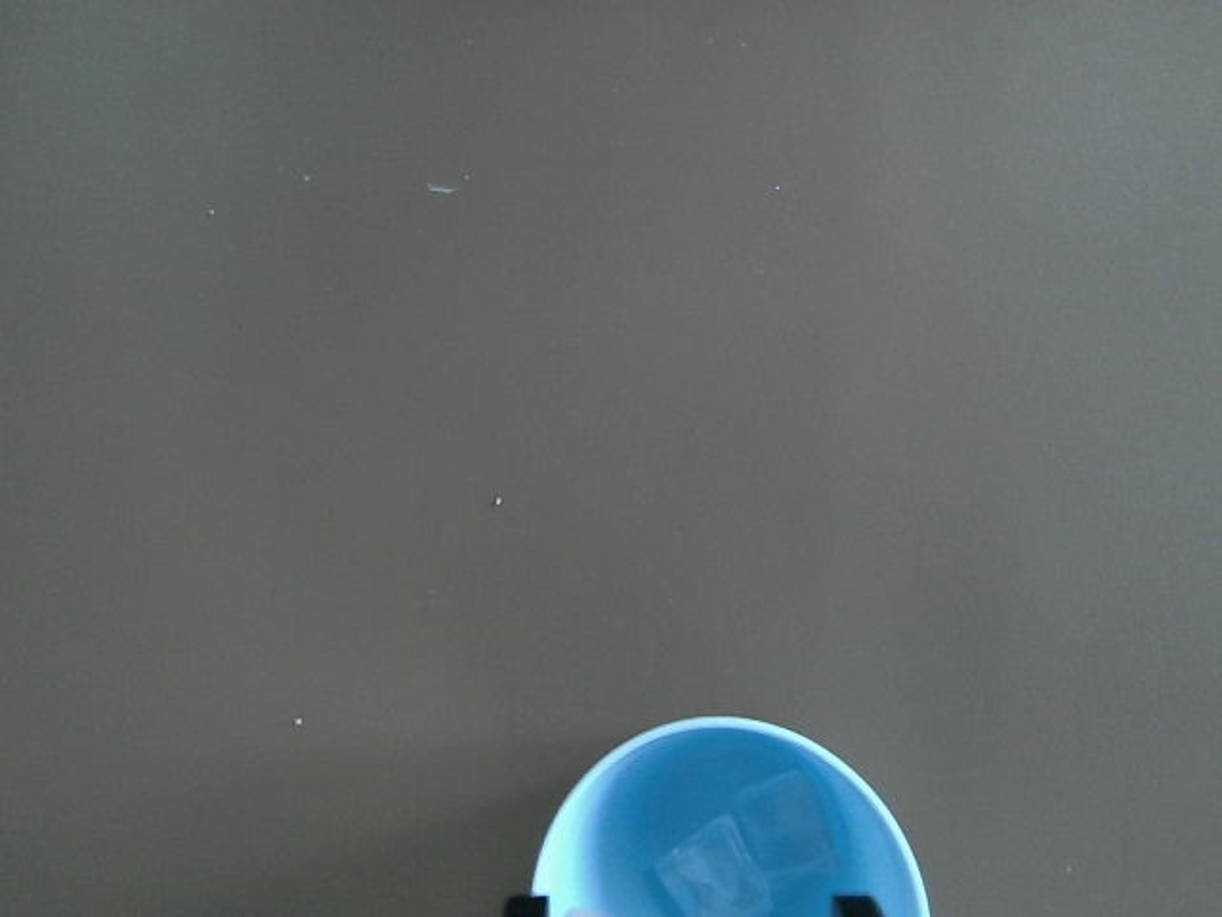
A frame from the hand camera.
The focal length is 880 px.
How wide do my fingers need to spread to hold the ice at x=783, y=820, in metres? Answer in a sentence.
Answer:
In reality, the ice at x=783, y=820 is 0.023 m wide.
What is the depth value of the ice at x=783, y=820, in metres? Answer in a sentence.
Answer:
The distance between the camera and the ice at x=783, y=820 comes out to 0.241 m.
